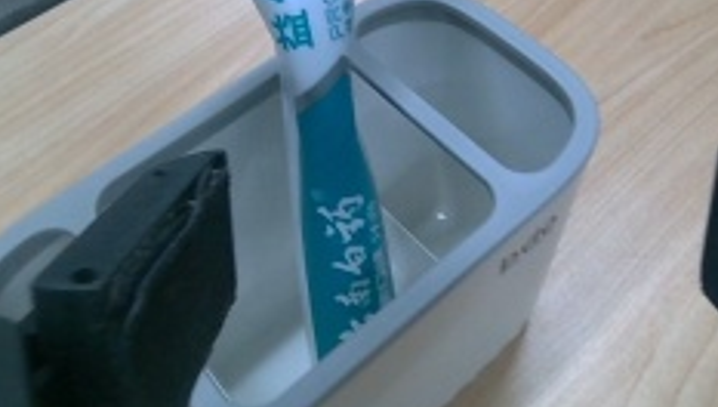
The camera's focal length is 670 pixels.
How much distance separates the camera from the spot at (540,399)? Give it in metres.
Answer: About 0.235 m.
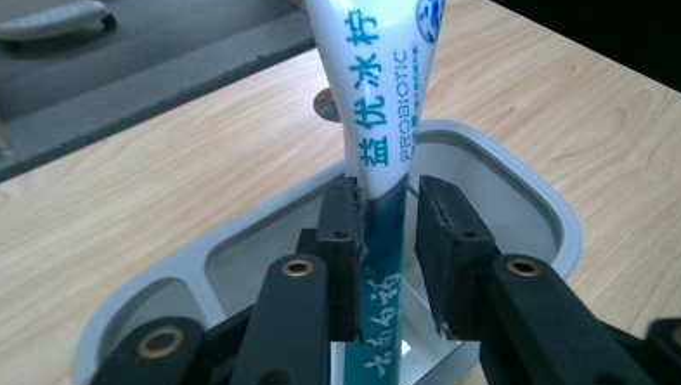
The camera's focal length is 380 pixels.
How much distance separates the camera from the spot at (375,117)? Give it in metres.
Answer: About 0.083 m.
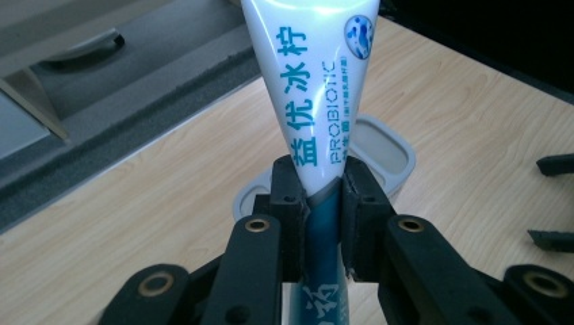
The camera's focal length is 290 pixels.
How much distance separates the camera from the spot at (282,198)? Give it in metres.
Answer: About 0.078 m.
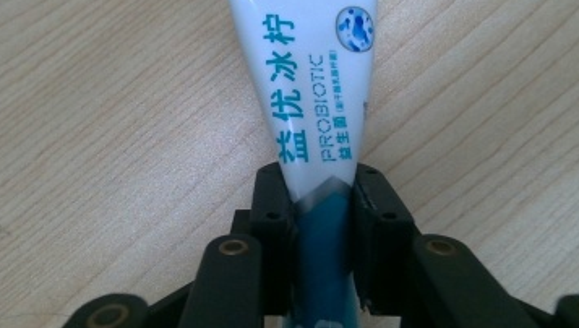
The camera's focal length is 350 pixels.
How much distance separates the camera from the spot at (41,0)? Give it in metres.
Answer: About 0.118 m.
